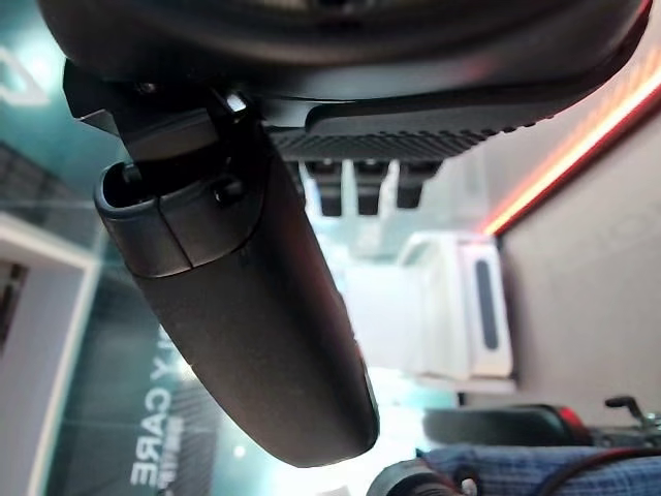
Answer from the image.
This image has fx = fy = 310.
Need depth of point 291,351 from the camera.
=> Somewhere near 72 mm.
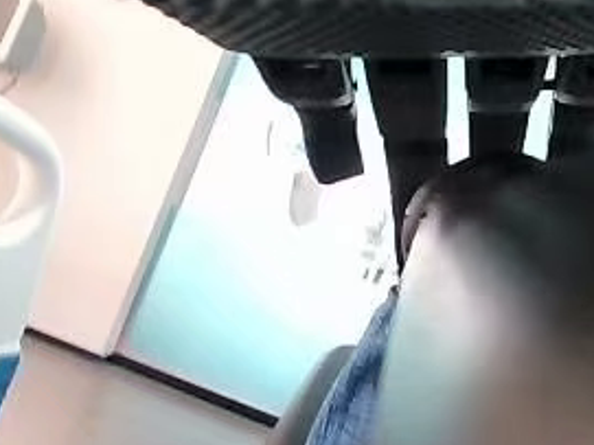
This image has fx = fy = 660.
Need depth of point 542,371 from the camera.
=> Somewhere near 96 mm.
